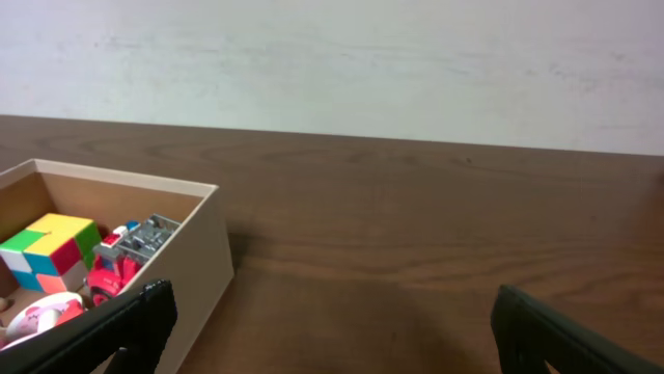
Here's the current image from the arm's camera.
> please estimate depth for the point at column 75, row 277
0.297 m
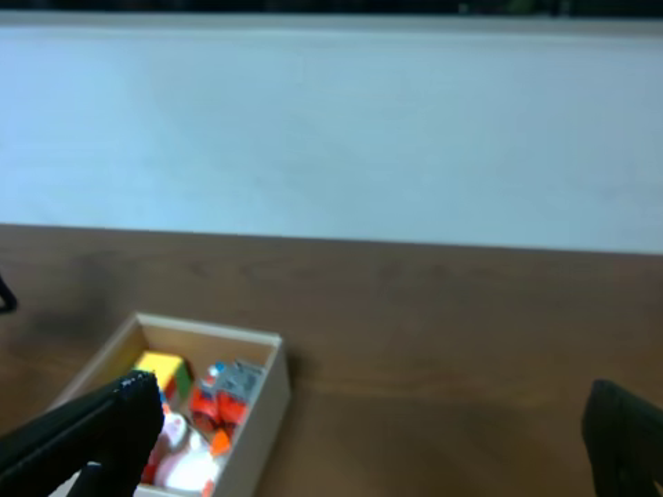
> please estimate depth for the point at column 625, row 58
0.594 m
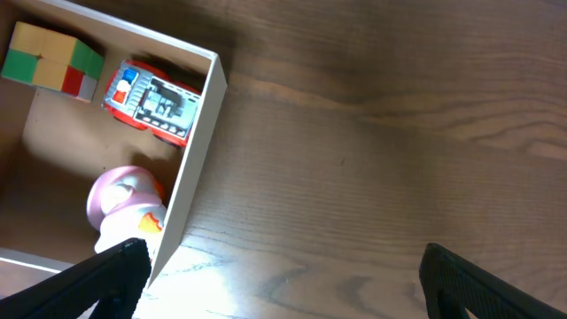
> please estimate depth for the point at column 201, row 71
0.275 m
